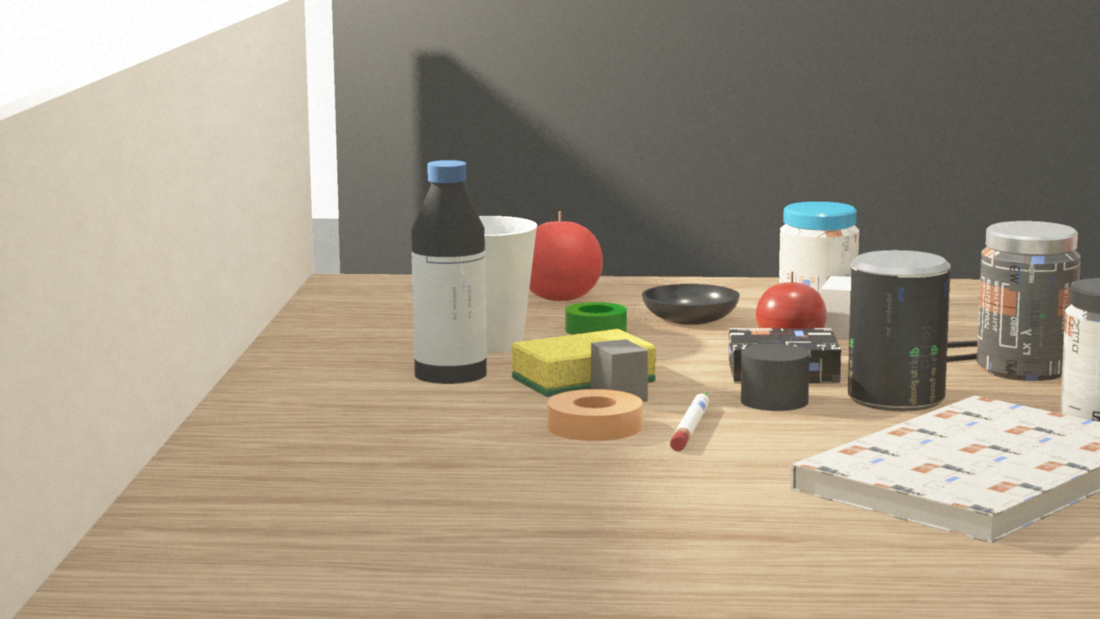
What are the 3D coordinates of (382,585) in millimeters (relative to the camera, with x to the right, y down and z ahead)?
(-97, 161, 1170)

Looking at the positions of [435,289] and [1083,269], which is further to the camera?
[1083,269]

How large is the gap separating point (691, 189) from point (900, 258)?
0.714 metres

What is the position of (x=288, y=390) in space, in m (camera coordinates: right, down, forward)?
(-0.205, 0.064, 1.581)

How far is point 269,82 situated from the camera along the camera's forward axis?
70.62 inches

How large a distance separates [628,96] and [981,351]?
2.295 feet

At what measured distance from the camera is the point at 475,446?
1.434 m

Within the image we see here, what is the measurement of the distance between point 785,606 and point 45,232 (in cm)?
47.9

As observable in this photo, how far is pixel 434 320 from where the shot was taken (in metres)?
1.587

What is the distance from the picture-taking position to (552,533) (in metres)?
1.255

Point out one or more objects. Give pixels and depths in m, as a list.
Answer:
- jar [818,242]: 1.766 m
- sponge [566,361]: 1.558 m

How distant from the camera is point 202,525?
4.178 ft

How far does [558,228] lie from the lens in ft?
6.069

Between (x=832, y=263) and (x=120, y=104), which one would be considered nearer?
(x=120, y=104)

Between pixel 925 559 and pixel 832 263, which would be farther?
pixel 832 263

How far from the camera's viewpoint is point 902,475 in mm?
1305

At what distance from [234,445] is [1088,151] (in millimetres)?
1131

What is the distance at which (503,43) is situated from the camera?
2.201 meters
